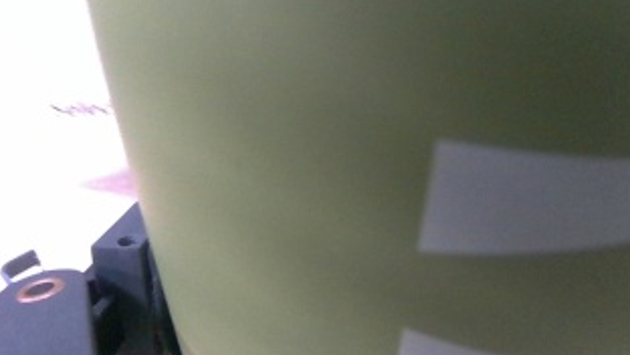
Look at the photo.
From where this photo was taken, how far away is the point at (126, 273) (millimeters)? 75
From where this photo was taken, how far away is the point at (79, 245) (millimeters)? 353
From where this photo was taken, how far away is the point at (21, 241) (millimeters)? 356
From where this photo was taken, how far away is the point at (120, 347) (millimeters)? 80
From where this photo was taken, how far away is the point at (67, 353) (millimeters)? 60
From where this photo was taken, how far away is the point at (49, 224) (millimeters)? 372
